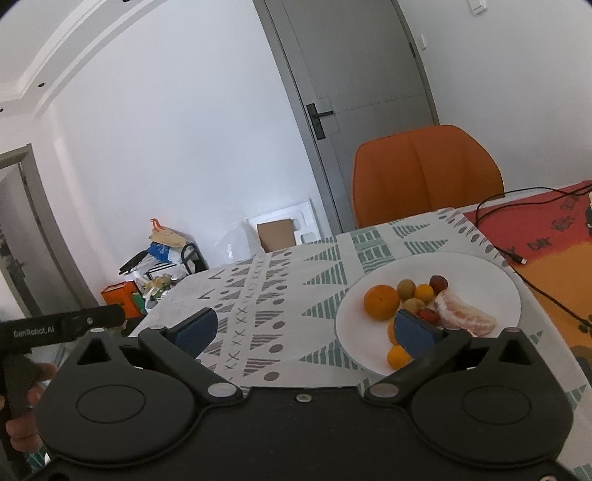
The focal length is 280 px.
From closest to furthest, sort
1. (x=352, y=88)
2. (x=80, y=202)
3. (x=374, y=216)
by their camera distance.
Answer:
(x=374, y=216) < (x=352, y=88) < (x=80, y=202)

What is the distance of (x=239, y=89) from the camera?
1.55m

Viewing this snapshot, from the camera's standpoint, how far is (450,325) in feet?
0.83

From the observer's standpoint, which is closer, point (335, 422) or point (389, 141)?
point (335, 422)

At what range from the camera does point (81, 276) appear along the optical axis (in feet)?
6.79

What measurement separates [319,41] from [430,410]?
73.07 inches

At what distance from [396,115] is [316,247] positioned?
1363 millimetres

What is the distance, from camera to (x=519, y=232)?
1.232 ft

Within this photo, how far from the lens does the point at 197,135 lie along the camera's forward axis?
5.540 ft

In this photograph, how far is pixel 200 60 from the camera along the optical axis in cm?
146.2

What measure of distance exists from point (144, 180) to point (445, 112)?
214.8 centimetres

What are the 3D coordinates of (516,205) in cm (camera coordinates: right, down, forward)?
(45.0, -8.3, 45.5)

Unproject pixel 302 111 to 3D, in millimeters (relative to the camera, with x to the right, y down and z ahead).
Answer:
(-14, -829, 1574)

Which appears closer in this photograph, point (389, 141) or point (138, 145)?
point (389, 141)

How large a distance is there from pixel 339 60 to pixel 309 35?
0.827 feet

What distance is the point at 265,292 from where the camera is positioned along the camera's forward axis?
1.534ft

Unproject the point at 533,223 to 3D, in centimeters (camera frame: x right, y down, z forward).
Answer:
(42.2, -4.0, 37.9)

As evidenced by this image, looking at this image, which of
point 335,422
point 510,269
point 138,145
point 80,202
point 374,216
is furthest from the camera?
point 80,202

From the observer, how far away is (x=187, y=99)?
1583 millimetres

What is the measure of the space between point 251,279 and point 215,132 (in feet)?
4.86

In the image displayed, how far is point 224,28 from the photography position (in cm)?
135.6

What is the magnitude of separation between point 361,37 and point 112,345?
6.164 ft
